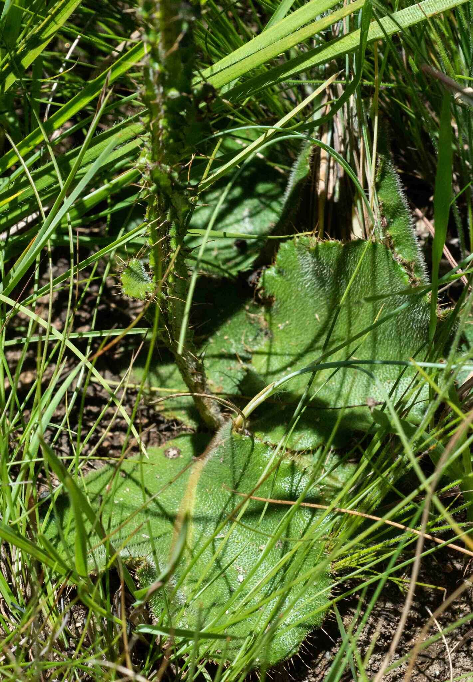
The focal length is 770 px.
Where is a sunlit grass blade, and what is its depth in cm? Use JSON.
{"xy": [441, 200], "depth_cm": 31.2}
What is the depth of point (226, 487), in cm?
37.6
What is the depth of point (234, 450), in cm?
38.3
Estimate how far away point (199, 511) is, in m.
0.374
